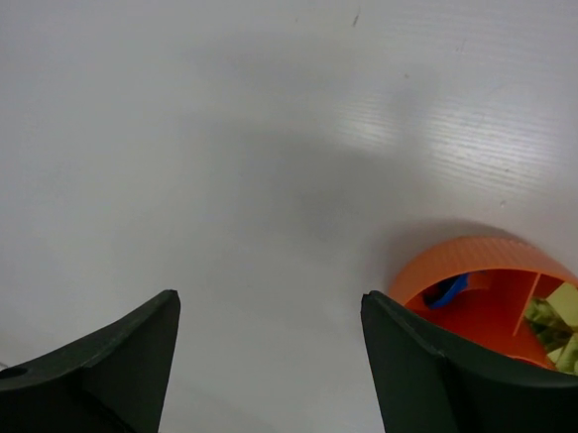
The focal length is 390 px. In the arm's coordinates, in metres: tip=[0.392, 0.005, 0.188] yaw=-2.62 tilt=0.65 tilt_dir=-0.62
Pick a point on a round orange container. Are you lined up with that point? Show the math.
Round orange container: at (484, 314)
Going straight down, the gripper lands at: (342, 207)
Error right in the image ~ 0.107 m
Error up in the image ~ -0.055 m
Image right, in the arm's axes = (cos(yaw), sin(yaw)) = (cos(-2.62), sin(-2.62)) = (-0.867, -0.498)
Image up, in the arm's axes = (-sin(yaw), cos(yaw)) = (0.498, -0.867)
Move = error right * image right + error up * image up = 0.107 * (-0.867, -0.498) + (-0.055) * (0.498, -0.867) = (-0.120, -0.006) m
Target = tip + move = (0.392, 0.005) + (-0.120, -0.006) = (0.272, -0.001) m
Length of the move = sqrt((-0.120)**2 + (-0.006)**2) = 0.120 m
Lined up (within 0.02 m)? 0.120 >= 0.02, so no
